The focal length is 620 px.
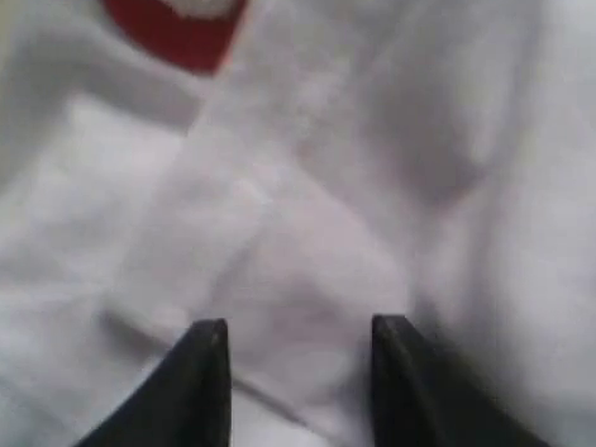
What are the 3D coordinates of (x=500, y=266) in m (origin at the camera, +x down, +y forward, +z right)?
(0.008, 0.119, 0.038)

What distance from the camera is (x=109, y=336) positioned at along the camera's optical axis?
0.422 ft

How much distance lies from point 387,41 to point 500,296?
0.178 ft

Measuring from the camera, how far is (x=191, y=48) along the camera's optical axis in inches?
5.49

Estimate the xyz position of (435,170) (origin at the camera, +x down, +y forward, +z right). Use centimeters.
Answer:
(-1.1, 12.5, 2.8)

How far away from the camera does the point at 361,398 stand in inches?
5.02

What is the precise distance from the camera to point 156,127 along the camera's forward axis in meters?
0.14

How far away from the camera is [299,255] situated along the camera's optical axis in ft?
0.41

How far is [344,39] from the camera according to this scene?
124 millimetres

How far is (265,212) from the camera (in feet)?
0.41

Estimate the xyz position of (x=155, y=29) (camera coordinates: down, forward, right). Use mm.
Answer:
(-44, 140, -33)

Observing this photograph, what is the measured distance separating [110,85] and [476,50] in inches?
3.24

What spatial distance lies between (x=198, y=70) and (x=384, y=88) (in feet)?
0.14

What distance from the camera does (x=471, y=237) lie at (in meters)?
0.12

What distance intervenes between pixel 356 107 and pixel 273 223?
1.14 inches

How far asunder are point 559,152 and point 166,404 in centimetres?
8.4

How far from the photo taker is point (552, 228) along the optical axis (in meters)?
0.12
